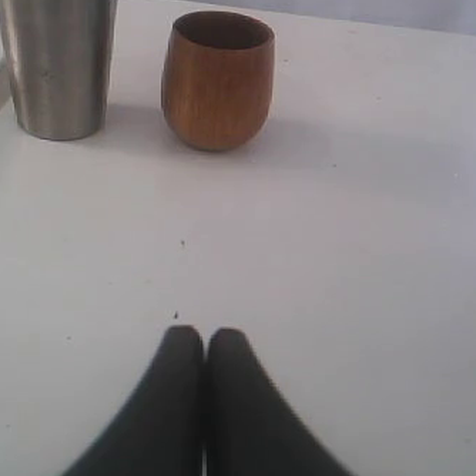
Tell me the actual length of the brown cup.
about 101 millimeters
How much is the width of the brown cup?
about 72 millimeters
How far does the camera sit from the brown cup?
about 442 millimeters
